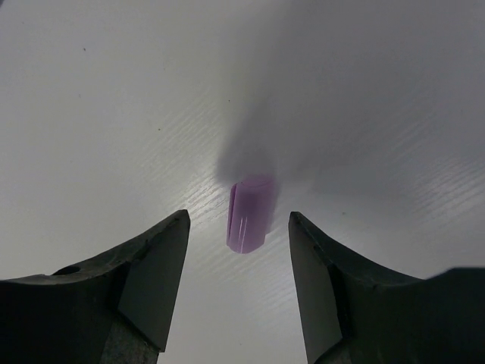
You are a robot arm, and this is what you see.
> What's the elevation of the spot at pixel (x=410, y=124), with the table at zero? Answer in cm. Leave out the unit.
0.0
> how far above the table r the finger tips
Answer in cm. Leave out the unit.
3.1
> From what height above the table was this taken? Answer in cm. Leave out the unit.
16.1
